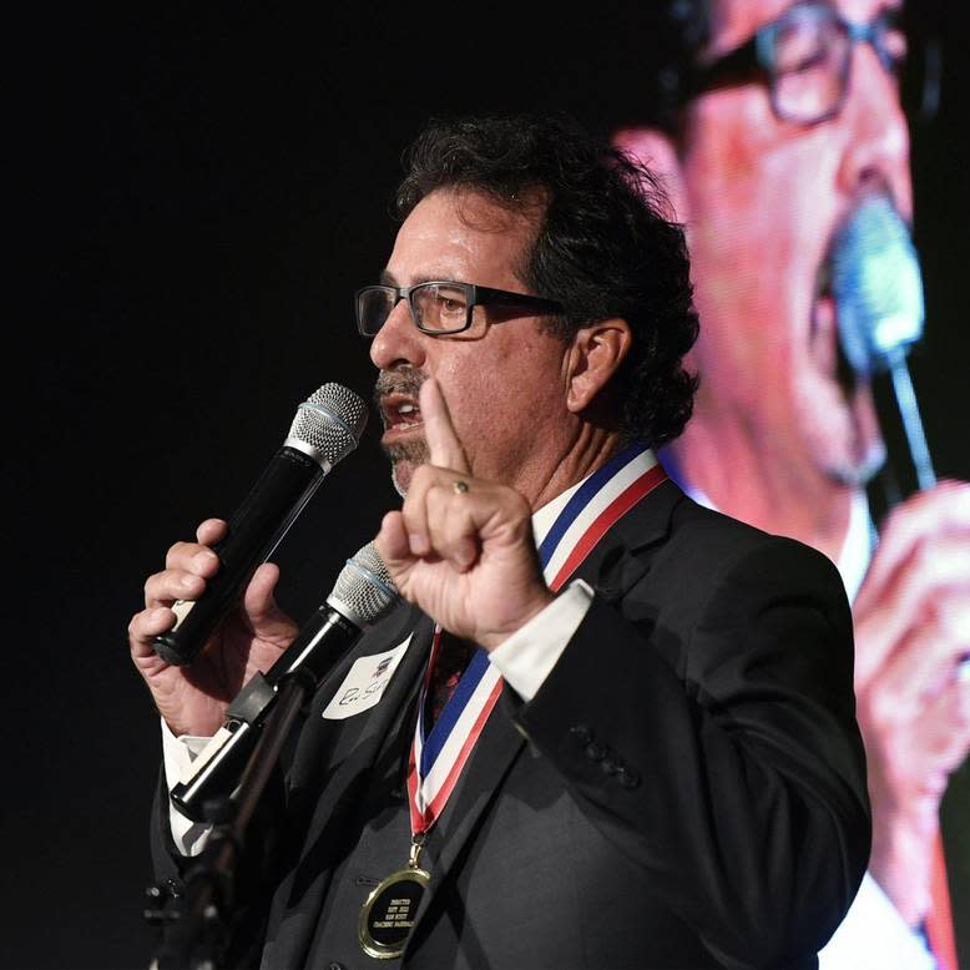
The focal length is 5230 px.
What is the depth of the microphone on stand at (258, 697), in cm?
362.1
